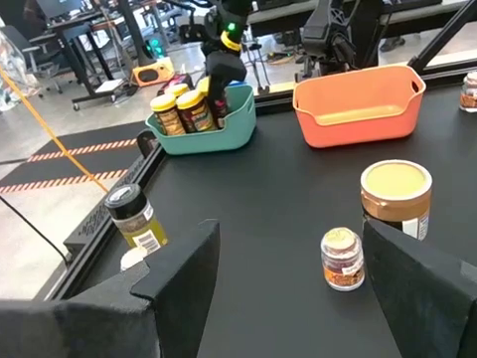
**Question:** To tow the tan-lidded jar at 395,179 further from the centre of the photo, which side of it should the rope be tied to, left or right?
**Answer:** right

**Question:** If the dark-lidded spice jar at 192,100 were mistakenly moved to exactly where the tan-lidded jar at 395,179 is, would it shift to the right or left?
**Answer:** right

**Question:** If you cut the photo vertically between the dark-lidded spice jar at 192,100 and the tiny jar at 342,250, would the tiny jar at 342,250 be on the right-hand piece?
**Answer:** yes

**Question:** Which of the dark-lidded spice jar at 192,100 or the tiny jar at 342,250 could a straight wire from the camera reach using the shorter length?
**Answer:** the tiny jar

